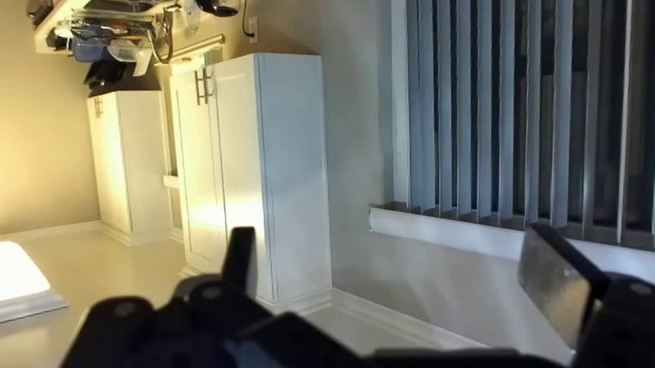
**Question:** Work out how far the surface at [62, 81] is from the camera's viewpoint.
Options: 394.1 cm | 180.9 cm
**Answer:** 394.1 cm

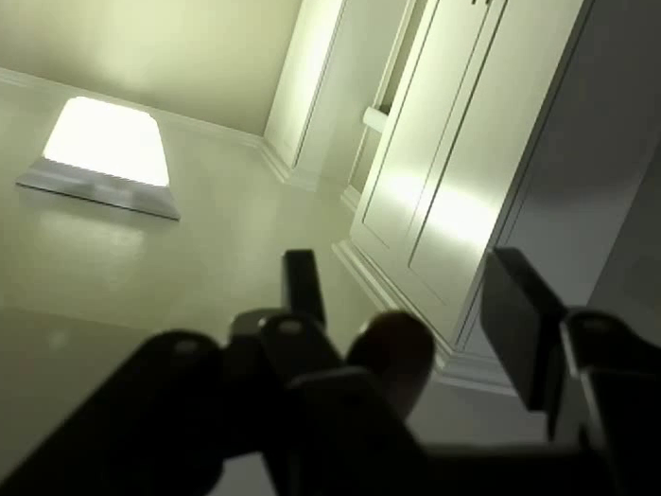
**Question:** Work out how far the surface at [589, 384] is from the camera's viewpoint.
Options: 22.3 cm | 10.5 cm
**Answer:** 10.5 cm

